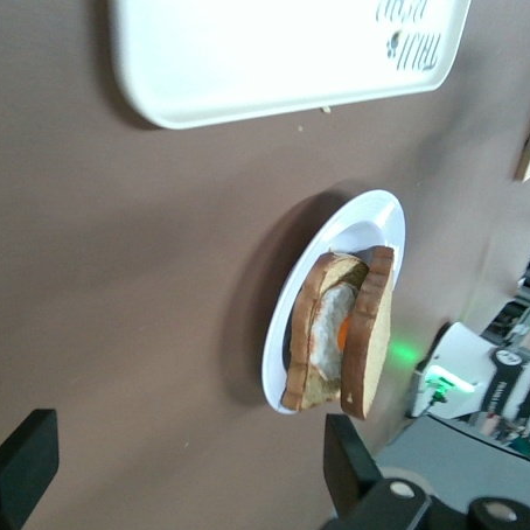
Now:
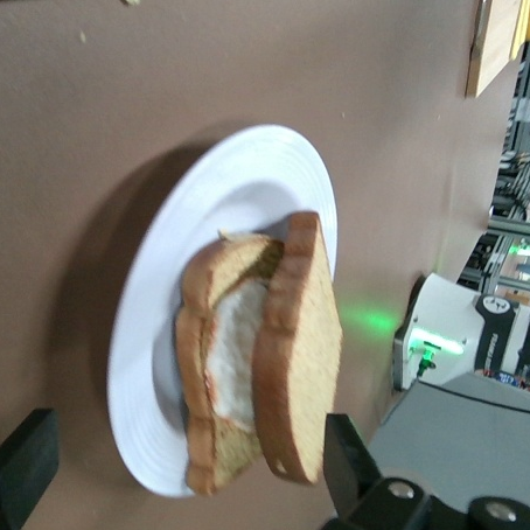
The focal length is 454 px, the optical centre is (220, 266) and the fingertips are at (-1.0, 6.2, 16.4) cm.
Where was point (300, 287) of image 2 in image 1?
[380, 292]
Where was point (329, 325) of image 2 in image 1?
[386, 326]
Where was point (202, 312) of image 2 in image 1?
[315, 295]
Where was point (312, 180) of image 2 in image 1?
[394, 228]
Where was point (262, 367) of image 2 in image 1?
[353, 332]
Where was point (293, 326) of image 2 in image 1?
[375, 313]
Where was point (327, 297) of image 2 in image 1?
[388, 307]
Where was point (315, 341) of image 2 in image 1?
[381, 330]
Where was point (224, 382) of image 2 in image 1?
[320, 342]
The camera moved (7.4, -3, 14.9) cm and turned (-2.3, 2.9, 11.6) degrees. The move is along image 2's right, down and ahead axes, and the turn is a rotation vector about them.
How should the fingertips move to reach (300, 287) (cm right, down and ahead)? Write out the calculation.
Same point in image 1: (380, 292)
Lens distortion: small
With the camera's turn undone = (380, 292) rotated by (2.3, -2.9, -11.6) degrees = (355, 244)
Parallax in x = 355 - 300 = 55 px
Pixels from centre = 355 - 220 = 135 px
Depth = (focal length * move right - pixels from centre * move ahead) / parallax = (454 * 7.4 - 135 * 14.9) / 55 = (3359.6 - 2011.5) / 55 = 1348.1 / 55 = 24.5 cm
Right of the camera = (x - centre x) * depth / focal length = (300 - 220) * 24.5 / 454 = 4.3 cm
Down from the camera = (y - centre y) * depth / focal length = (287 - 266) * 24.5 / 454 = 1.1 cm
From the fingertips = (right, down, depth) - fingertips = (4.3, 1.1, 24.5) - (-1.0, 6.2, 16.4) = (5.3, -5.1, 8.1) cm
Would closing now pinch that exact spot? no
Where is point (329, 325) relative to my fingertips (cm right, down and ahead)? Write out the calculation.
Same point in image 1: (386, 326)
Lens distortion: small
With the camera's turn undone = (386, 326) rotated by (2.3, -2.9, -11.6) degrees = (367, 275)
Parallax in y = 275 - 325 = -50 px
Pixels from centre = 275 - 266 = 9 px
Depth = (focal length * move down - pixels from centre * move ahead) / parallax = (454 * (-3) - 9 * 14.9) / (-50) = (-1362 - 134.1) / (-50) = -1496.1 / (-50) = 29.9 cm
Right of the camera = (x - centre x) * depth / focal length = (329 - 220) * 29.9 / 454 = 7.2 cm
Down from the camera = (y - centre y) * depth / focal length = (325 - 266) * 29.9 / 454 = 3.9 cm
From the fingertips = (right, down, depth) - fingertips = (7.2, 3.9, 29.9) - (-1.0, 6.2, 16.4) = (8.2, -2.3, 13.5) cm
Would closing now pinch that exact spot? no
